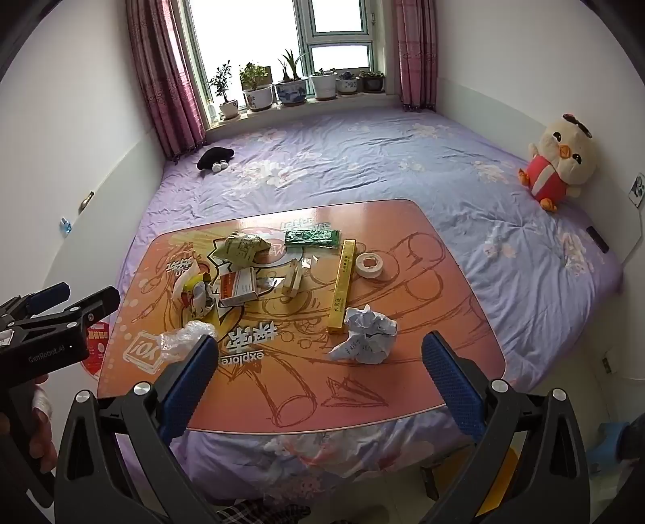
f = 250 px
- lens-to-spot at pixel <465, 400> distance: 7.0 centimetres
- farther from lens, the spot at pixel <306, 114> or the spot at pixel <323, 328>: the spot at pixel <306, 114>
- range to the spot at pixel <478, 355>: 24.2 centimetres
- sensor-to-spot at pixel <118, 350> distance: 27.2 centimetres
